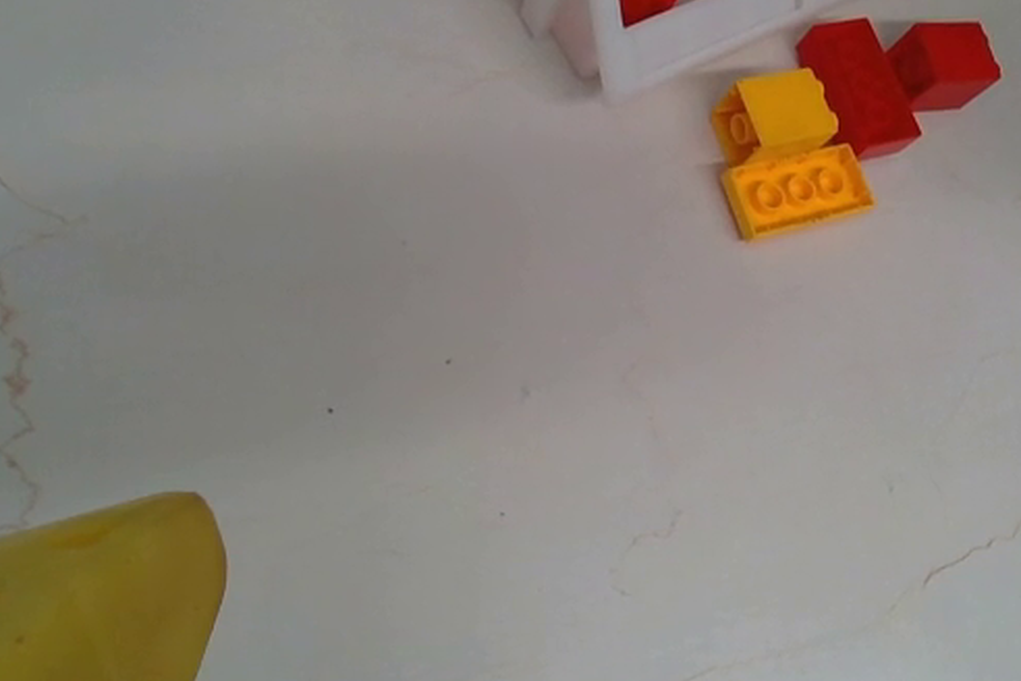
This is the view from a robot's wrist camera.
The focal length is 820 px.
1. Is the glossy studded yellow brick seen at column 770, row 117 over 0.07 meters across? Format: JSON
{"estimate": false}
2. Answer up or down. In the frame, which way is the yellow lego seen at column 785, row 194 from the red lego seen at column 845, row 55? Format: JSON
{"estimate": "down"}
